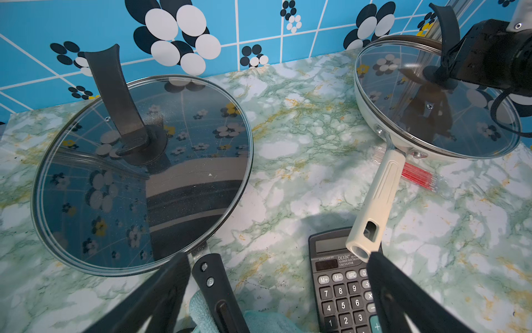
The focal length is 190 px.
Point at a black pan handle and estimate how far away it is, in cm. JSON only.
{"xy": [212, 288], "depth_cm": 21.6}
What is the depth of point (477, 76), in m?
0.247
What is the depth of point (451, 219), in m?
0.350
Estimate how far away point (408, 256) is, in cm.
32.0
